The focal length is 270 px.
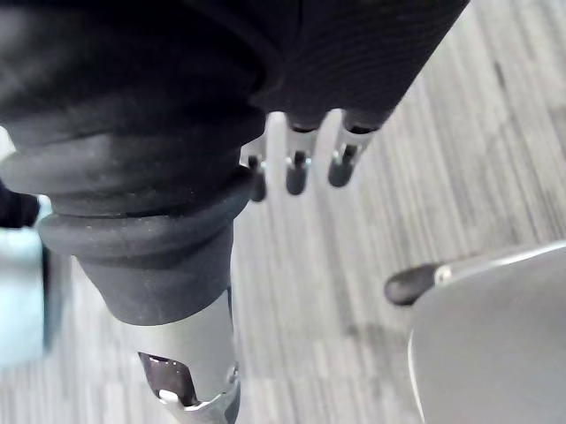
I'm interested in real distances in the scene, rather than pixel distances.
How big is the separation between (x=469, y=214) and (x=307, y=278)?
0.32 metres

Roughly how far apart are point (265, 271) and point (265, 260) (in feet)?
0.09

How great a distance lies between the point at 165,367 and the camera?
69 mm

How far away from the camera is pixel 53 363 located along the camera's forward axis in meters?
0.90

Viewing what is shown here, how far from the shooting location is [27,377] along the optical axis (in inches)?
38.07

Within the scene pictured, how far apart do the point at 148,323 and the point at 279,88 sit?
0.07 metres

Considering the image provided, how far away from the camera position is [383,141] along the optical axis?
1.790 feet

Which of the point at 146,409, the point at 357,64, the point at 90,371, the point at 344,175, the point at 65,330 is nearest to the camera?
the point at 357,64

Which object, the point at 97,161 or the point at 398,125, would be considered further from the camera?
the point at 398,125

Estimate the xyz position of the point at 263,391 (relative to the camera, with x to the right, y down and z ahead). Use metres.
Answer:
(-0.025, 0.368, 0.585)

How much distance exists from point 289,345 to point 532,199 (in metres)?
0.51

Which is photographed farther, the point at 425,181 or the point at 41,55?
the point at 425,181

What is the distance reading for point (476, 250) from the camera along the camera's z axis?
460 millimetres

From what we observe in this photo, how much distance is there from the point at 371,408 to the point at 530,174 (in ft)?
1.62

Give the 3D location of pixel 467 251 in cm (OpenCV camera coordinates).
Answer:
(33.2, 5.0, 46.5)

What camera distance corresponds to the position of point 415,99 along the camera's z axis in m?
0.53

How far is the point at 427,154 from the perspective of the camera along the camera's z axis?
50.9cm

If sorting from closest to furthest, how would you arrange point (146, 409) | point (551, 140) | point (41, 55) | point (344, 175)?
point (41, 55), point (344, 175), point (551, 140), point (146, 409)

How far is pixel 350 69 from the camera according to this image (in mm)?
64

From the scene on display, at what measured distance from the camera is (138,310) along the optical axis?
0.06m

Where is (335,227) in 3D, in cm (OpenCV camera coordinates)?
(12.7, 1.0, 56.5)

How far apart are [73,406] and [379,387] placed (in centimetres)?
93.5
